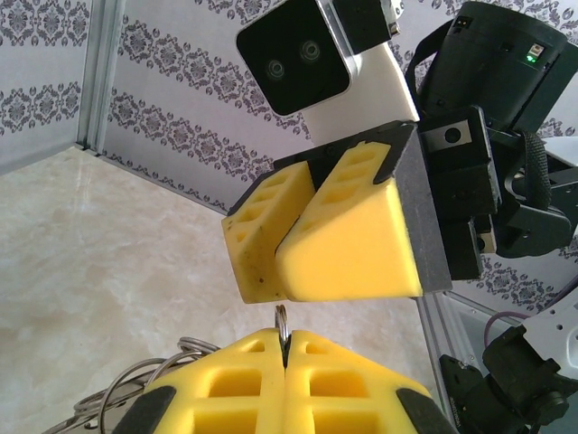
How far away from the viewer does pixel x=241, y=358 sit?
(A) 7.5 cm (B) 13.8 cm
A
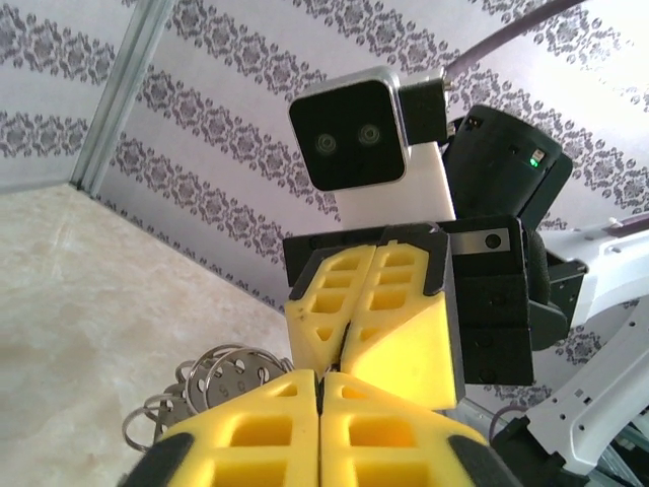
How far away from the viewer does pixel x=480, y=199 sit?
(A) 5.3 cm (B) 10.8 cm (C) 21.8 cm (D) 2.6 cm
C
